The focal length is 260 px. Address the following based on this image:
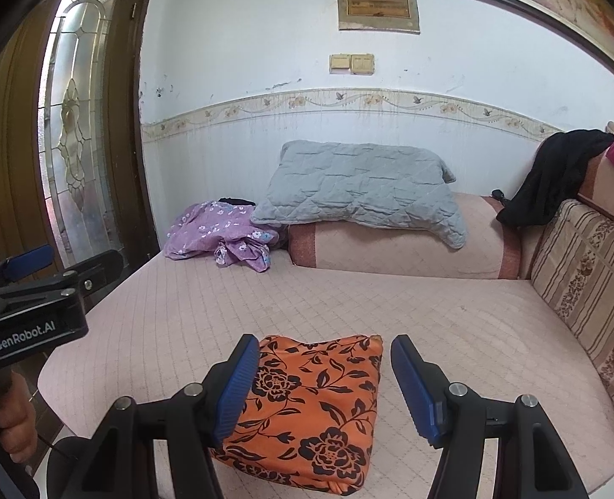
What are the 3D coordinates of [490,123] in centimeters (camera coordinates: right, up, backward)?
(63.7, 46.7, -66.9)

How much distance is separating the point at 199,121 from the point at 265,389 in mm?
1052

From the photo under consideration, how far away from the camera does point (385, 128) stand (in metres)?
0.796

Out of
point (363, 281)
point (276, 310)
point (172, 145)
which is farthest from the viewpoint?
point (172, 145)

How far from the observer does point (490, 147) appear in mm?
706

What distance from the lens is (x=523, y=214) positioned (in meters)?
0.595

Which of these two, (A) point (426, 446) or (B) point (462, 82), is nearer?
(A) point (426, 446)

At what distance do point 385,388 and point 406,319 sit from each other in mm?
216

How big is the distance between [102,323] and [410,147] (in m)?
1.059

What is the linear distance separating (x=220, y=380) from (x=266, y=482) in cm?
30.8

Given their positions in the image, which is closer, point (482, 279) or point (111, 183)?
point (482, 279)

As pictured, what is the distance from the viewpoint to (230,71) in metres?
0.827

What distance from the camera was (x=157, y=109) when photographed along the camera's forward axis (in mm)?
961

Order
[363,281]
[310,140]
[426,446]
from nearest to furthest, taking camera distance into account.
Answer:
[426,446], [363,281], [310,140]

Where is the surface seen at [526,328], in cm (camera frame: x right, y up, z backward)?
(62.0, -21.1, -50.9)

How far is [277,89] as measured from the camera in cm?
82.7

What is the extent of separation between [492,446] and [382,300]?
453 mm

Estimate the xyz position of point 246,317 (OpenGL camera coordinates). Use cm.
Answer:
(-14.1, -15.5, -57.4)

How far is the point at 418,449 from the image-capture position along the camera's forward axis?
28.8 centimetres

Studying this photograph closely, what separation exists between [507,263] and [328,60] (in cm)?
90.7

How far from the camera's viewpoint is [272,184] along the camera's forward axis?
699 mm

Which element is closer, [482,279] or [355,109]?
[482,279]

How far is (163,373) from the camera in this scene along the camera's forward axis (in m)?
0.406
